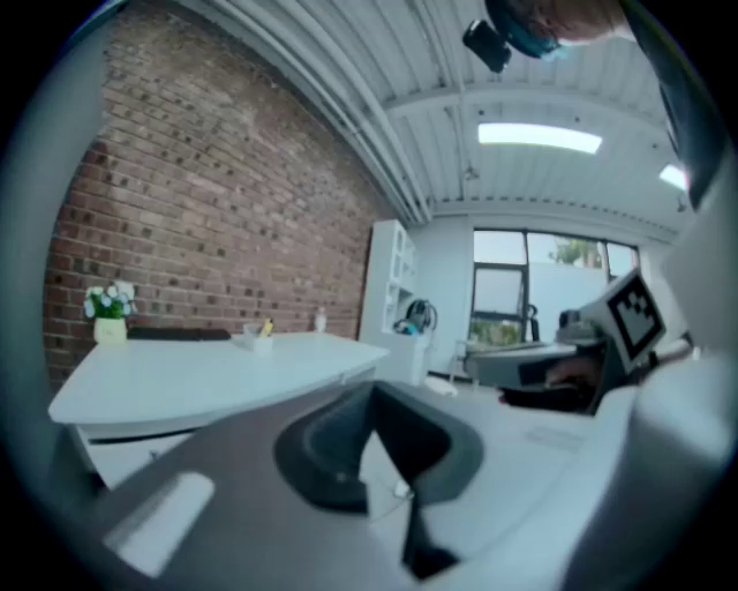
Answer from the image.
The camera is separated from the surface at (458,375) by 2.22 meters.
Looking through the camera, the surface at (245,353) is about 0.56 meters away.
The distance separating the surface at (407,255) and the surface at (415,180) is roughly 0.90 meters.
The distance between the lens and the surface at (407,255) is 2.08 meters.
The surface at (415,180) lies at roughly 1.75 meters from the camera.
